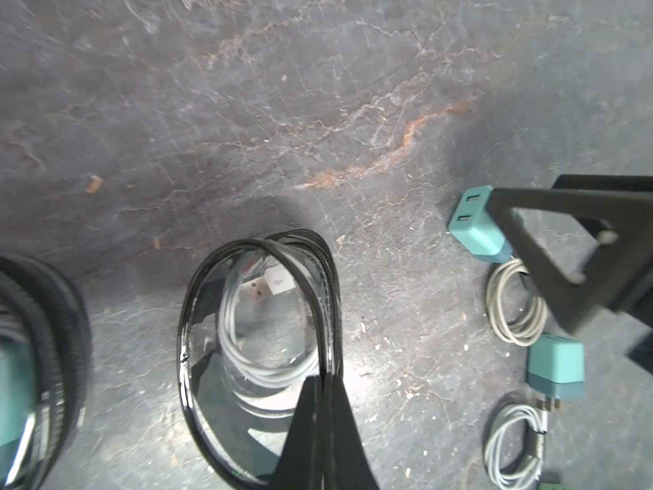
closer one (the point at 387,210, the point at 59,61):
point at 59,61
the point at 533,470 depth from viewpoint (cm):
26.1
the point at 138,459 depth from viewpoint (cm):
14.8
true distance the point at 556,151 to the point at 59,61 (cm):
39.7
